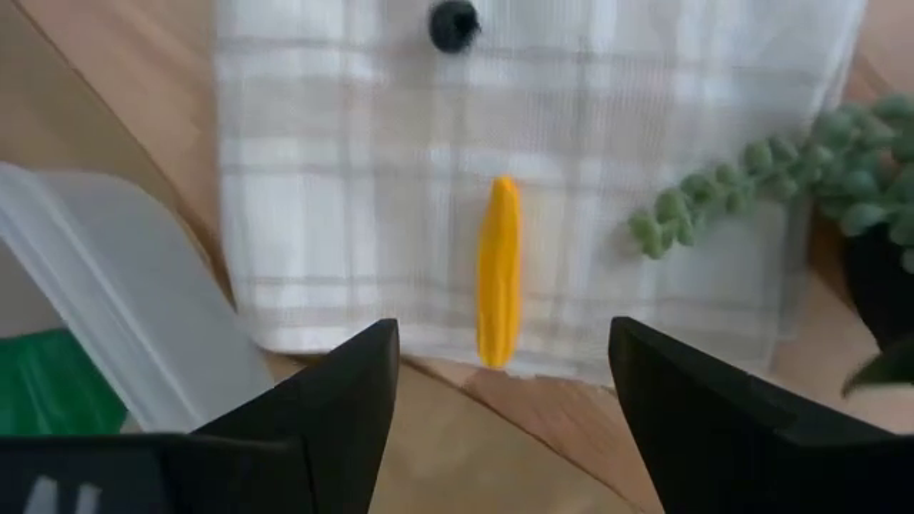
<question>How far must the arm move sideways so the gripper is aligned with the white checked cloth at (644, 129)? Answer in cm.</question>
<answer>4.7 centimeters to the right</answer>
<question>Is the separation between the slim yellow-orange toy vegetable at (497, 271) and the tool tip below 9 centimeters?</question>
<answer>Yes</answer>
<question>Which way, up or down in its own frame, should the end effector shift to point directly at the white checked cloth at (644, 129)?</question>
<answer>Up</answer>
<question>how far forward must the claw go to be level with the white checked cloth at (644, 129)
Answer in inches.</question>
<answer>2.3 inches</answer>
